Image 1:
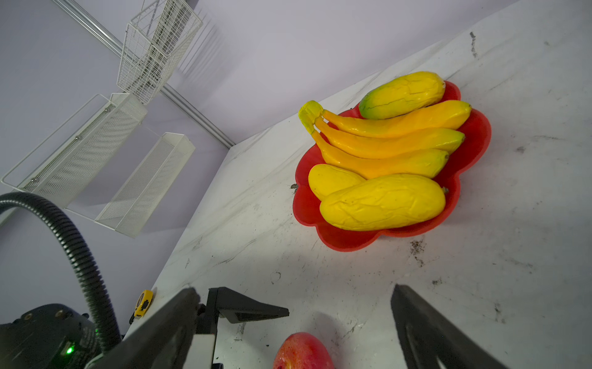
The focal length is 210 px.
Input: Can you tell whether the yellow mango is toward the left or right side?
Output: right
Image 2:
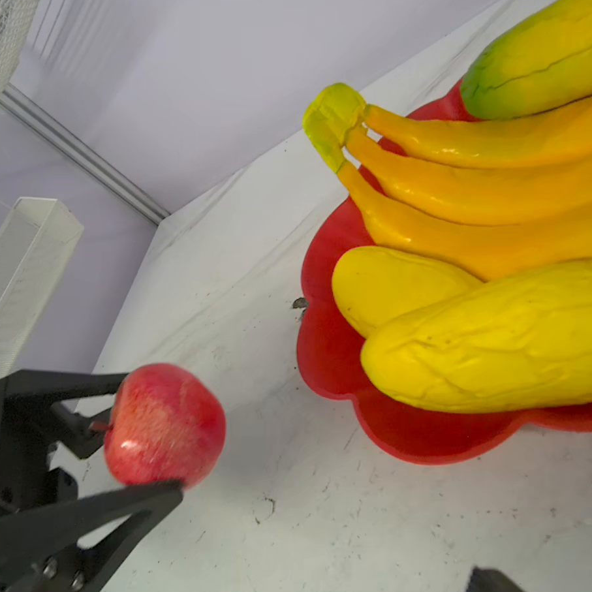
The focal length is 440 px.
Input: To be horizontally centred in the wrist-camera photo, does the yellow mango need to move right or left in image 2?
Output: left
